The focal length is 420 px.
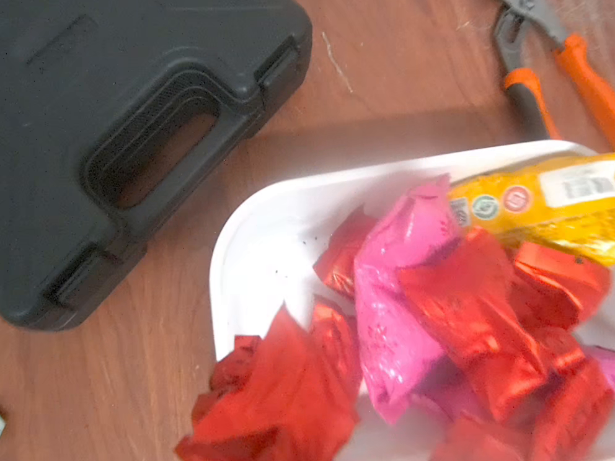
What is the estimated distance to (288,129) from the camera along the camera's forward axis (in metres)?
0.302

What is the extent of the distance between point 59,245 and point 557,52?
1.227 feet

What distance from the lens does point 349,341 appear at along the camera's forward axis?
0.815 ft

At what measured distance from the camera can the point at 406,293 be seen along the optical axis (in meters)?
0.218

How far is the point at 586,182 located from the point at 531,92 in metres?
0.108

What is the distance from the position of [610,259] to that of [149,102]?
0.862 ft

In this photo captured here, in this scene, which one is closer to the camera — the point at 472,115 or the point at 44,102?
the point at 44,102

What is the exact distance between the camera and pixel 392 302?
225mm

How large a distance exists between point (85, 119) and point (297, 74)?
0.430 ft

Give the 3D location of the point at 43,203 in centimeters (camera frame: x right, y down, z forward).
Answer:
(-13.7, -1.3, 21.3)

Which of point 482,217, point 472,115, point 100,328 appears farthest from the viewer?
point 472,115

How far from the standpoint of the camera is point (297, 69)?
26.7cm

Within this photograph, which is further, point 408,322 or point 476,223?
point 476,223

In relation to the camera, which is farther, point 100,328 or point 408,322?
point 100,328

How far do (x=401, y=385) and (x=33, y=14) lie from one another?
285 millimetres

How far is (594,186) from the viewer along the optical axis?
0.226 meters

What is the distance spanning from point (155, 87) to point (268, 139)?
0.090 metres

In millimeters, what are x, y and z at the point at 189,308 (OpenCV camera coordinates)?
(-77, 47, 270)

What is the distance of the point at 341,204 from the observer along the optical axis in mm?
257

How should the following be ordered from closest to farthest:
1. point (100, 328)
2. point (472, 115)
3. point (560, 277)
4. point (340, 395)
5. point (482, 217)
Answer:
point (340, 395), point (560, 277), point (482, 217), point (100, 328), point (472, 115)

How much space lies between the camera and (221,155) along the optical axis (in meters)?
0.255

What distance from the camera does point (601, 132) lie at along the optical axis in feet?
1.061

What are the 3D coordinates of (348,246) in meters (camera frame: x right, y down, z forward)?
(0.025, 0.009, 0.260)
